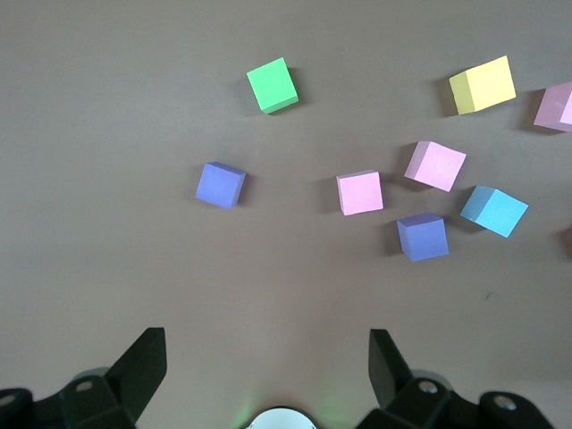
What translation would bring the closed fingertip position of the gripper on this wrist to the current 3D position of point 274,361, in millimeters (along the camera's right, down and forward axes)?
(-17, 222, 522)

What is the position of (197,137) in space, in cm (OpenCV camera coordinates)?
(-16.1, -14.2, 60.8)

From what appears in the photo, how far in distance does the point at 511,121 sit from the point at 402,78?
197mm

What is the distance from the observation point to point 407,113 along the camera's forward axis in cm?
58.0

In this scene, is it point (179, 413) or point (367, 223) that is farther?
point (179, 413)

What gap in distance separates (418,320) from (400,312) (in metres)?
0.038

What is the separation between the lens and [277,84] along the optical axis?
524 mm

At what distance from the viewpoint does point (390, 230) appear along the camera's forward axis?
2.036 feet

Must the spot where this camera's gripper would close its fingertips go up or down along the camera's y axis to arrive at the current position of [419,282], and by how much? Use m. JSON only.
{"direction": "down", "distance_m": 0.057}

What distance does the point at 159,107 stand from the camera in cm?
60.2

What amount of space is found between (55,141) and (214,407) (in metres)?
0.604

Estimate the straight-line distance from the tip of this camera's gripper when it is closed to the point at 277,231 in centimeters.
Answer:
47.0

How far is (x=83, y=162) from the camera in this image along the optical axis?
0.628m

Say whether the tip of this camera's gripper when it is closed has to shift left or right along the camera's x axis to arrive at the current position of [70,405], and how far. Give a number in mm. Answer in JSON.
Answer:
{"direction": "left", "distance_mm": 51}

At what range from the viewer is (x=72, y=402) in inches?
3.81

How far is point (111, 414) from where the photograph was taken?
0.279ft

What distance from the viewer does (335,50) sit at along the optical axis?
567 mm

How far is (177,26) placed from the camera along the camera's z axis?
0.574 metres

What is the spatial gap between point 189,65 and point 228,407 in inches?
26.22

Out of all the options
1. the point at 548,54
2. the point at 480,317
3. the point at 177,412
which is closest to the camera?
the point at 548,54

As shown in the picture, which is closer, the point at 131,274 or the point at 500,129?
the point at 500,129

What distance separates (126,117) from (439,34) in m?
0.545

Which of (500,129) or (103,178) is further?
(103,178)

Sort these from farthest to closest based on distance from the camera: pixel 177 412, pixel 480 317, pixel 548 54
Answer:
1. pixel 177 412
2. pixel 480 317
3. pixel 548 54

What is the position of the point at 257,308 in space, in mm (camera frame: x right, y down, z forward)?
(-60, 174, 665)

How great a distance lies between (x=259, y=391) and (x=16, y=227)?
57.4 centimetres

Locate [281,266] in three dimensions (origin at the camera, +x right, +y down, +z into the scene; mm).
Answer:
(-13, 90, 646)
